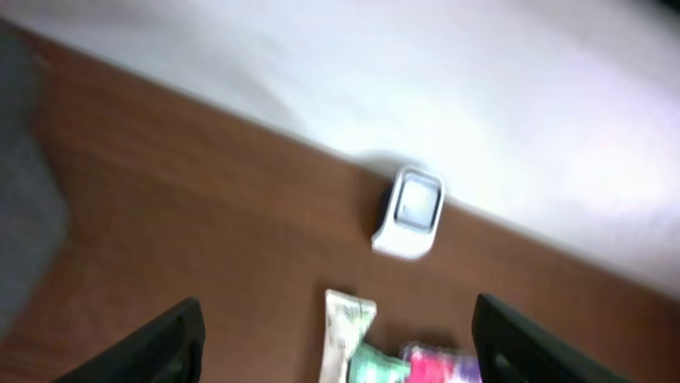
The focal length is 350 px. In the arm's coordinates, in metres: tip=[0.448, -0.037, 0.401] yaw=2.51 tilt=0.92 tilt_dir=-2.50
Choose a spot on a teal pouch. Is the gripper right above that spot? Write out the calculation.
Teal pouch: pixel (374, 367)
Going straight down, the gripper lands at: (228, 333)
Gap right in the picture ≈ 0.196 m
Gap up in the picture ≈ -0.040 m
Picture right, in the arm's axes = (cos(yaw), sin(yaw)) = (cos(2.51), sin(2.51)) = (-0.807, 0.590)
Picture up, in the arm's axes = (-sin(yaw), cos(yaw)) = (-0.590, -0.807)
Move = gap right × picture right + gap up × picture up = 0.196 × (-0.807, 0.590) + (-0.040) × (-0.590, -0.807) = (-0.135, 0.148) m
New position = tip + move = (0.448, -0.037) + (-0.135, 0.148) = (0.313, 0.111) m
Length of the move = √((-0.135)² + 0.148²) = 0.200 m
Lined up (within 0.02 m)? 0.200 ≥ 0.02, so no
